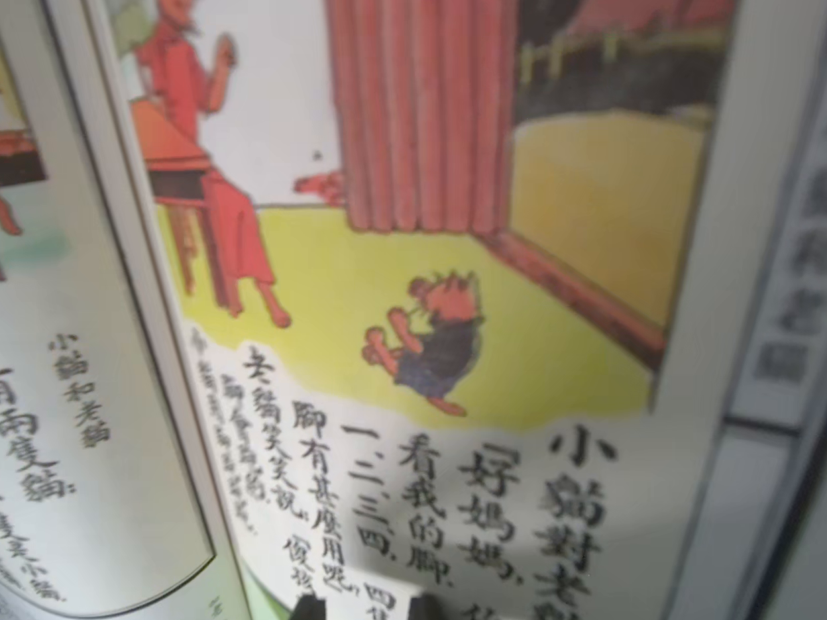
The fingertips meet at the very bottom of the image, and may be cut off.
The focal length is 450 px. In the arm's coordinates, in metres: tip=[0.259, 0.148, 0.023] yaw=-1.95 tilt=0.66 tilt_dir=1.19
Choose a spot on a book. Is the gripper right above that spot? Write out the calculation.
Book: at (258, 293)
Spot straight below the gripper: (383, 597)
Gap right in the image ≈ -0.027 m
Gap up in the image ≈ 0.061 m
Image right, in the arm's axes = (cos(yaw), sin(yaw)) = (cos(-1.95), sin(-1.95)) = (-0.370, -0.929)
Image up, in the arm's axes = (-sin(yaw), cos(yaw)) = (0.929, -0.370)
Move = gap right × image right + gap up × image up = -0.027 × (-0.370, -0.929) + 0.061 × (0.929, -0.370) = (0.067, 0.003) m
New position = tip + move = (0.259, 0.148) + (0.067, 0.003) = (0.326, 0.151) m
Distance to move = √(0.067² + 0.003²) = 0.067 m
Lined up (within 0.02 m)? 0.067 ≥ 0.02, so no
